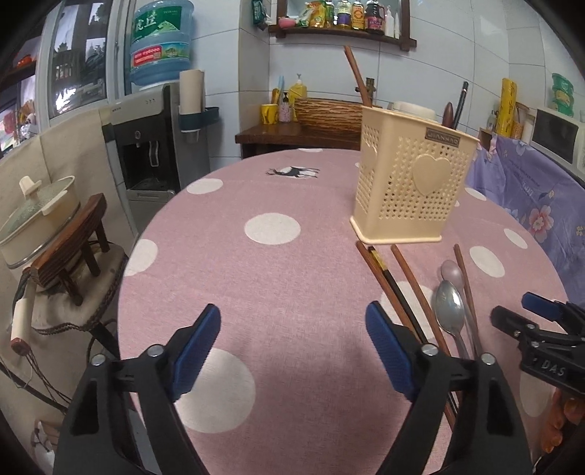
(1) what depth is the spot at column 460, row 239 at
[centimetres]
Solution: 27.9
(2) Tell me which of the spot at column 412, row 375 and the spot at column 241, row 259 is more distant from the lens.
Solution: spot at column 241, row 259
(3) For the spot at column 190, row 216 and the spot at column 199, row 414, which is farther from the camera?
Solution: spot at column 190, row 216
